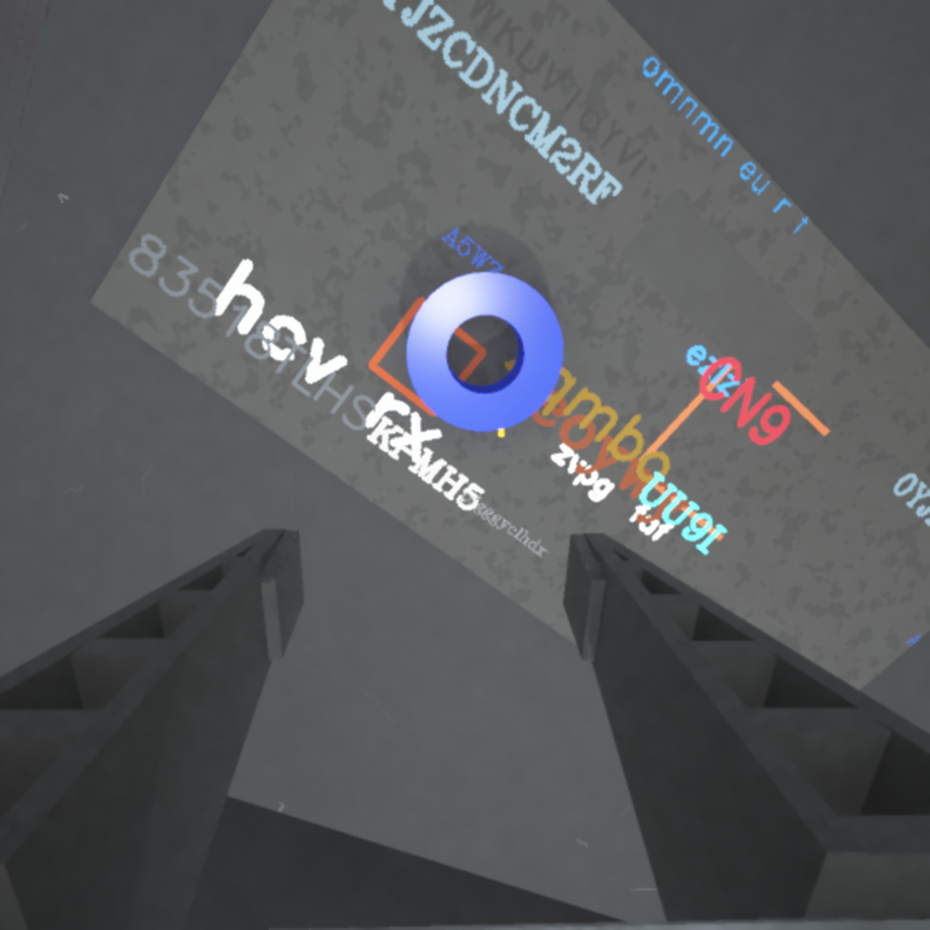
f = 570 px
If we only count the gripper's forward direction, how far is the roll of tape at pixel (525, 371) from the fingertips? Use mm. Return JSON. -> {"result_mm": 146}
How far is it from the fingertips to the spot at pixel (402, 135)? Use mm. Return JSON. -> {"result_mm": 193}
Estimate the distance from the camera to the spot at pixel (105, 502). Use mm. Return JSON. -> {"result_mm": 264}
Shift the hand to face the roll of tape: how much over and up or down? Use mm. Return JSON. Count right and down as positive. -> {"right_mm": 36, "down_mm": -5}
